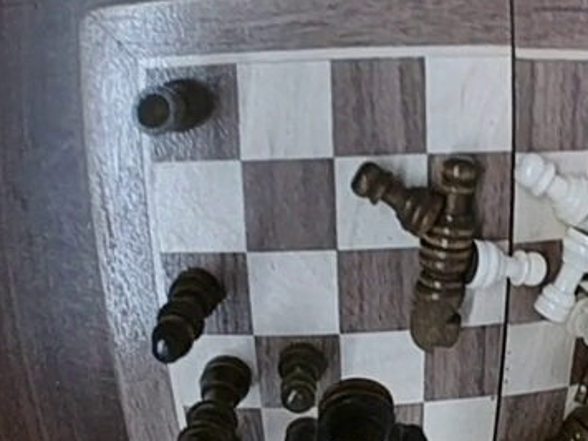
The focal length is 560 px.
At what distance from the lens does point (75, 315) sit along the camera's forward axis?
0.23m

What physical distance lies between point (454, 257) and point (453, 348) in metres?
0.04

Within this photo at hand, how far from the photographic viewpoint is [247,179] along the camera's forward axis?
0.18 metres

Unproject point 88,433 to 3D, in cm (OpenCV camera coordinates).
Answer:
(-9.6, 10.1, 24.1)

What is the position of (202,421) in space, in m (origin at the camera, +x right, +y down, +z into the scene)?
(-0.027, 0.059, 0.158)

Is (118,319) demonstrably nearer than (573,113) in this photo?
No

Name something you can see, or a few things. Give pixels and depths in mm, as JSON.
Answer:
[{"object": "board", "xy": [116, 256], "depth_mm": 190}]

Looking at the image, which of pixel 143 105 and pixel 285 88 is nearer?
pixel 143 105

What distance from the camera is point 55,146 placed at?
206 millimetres

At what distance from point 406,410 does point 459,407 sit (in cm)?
2.0

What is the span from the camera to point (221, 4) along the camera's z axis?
16.6cm

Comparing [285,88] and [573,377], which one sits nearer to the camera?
[285,88]

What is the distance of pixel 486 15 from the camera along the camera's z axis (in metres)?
0.16

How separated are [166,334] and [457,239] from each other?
8.9 cm

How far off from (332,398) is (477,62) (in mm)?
114

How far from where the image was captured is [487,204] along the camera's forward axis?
0.18 m

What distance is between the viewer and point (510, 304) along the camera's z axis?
7.31 inches

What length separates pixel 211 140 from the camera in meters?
0.18
